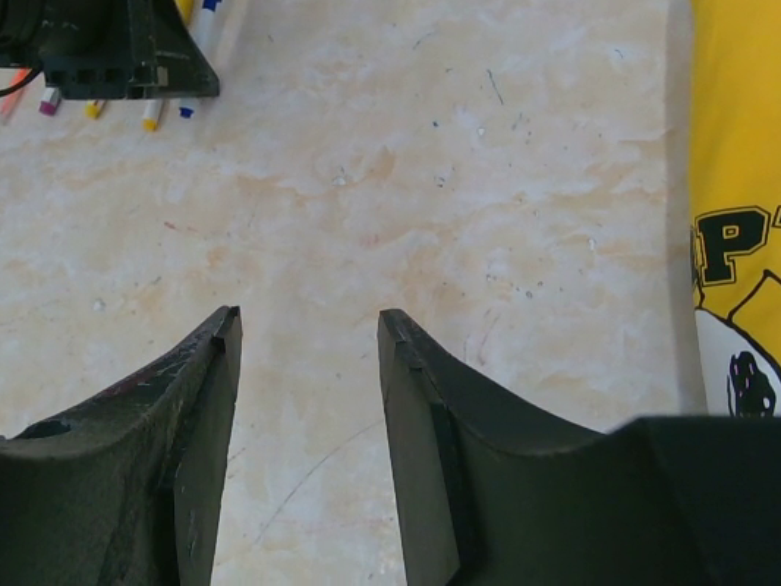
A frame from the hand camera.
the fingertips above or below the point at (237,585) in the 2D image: Above
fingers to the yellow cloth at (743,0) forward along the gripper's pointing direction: 16.0 cm
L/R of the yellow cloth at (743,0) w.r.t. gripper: Right
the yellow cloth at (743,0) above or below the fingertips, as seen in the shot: Above
